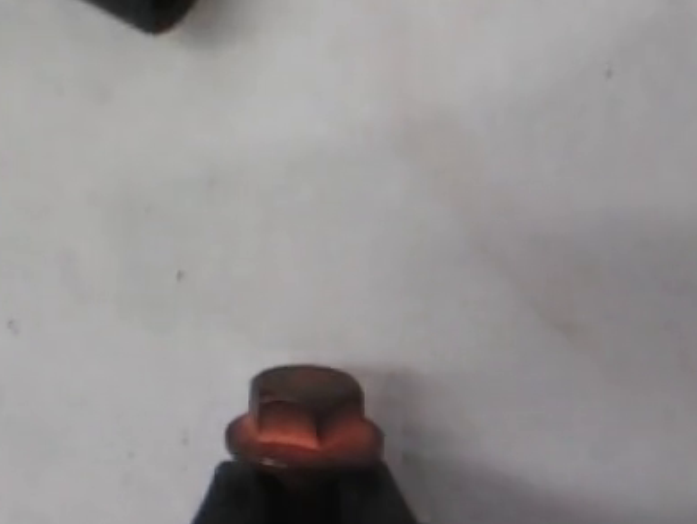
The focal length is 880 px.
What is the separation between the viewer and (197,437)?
141mm

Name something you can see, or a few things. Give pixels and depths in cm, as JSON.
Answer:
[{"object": "copper hex-head bolt", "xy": [304, 417], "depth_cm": 10.7}]

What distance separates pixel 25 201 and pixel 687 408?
105 millimetres

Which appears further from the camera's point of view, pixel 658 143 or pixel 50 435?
pixel 50 435

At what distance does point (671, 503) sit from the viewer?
0.414 ft

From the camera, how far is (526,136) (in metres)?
0.123

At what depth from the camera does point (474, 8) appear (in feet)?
0.399

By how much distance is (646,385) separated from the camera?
0.124m

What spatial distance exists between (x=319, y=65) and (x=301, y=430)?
0.053 meters

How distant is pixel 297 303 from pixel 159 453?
0.035m

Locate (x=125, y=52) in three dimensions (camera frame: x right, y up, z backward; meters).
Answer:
(-0.034, 0.032, -0.134)

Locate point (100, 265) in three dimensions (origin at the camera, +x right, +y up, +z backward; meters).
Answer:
(-0.040, -0.001, -0.140)

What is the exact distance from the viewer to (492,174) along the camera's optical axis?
124 mm

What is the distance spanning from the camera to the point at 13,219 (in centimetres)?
14.2

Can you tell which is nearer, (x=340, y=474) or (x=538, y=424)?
(x=340, y=474)

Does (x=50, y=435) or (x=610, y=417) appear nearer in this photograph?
(x=610, y=417)

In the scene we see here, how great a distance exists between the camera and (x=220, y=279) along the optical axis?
5.35 inches

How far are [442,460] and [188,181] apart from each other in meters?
0.057
